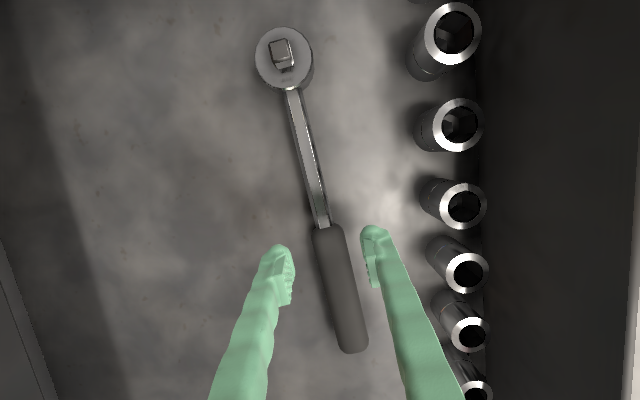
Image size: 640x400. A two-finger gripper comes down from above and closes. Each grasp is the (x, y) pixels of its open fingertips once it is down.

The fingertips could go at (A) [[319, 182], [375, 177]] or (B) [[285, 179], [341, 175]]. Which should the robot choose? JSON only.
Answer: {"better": "B", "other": "finger_hits_object"}

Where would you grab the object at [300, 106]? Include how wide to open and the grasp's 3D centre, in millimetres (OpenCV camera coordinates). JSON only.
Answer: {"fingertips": [[297, 207], [343, 198]], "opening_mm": 37, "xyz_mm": [0, 3, 203]}

